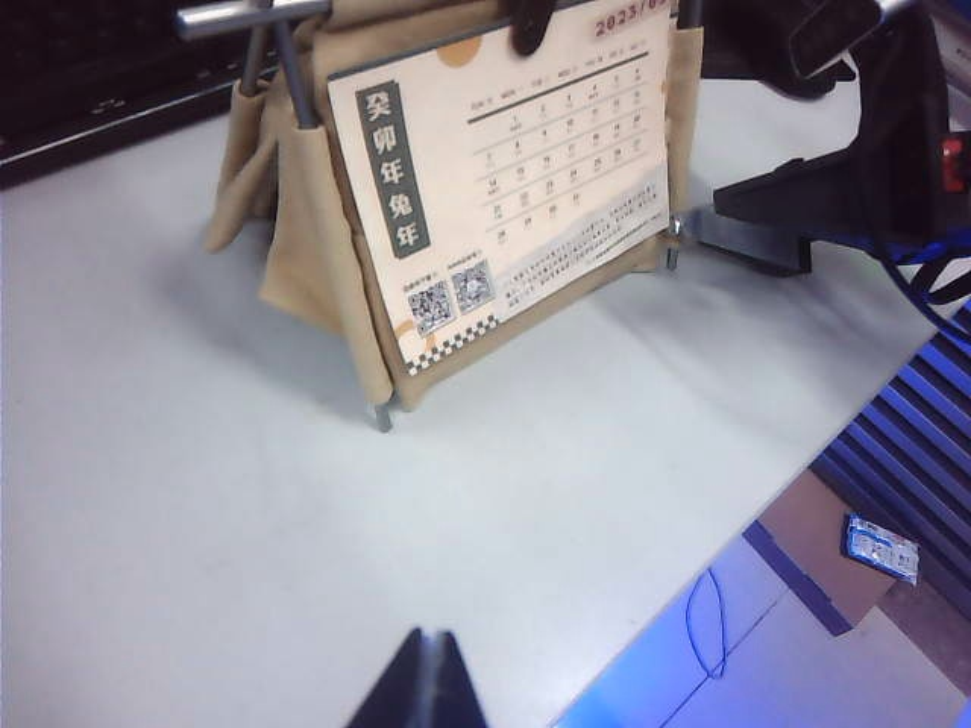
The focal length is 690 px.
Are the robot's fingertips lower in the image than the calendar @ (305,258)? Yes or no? Yes.
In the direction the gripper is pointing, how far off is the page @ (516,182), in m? 0.211
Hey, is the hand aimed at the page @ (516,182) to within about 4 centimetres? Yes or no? Yes.
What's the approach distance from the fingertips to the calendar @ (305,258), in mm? 172
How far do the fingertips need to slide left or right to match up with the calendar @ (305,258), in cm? left by 6.2
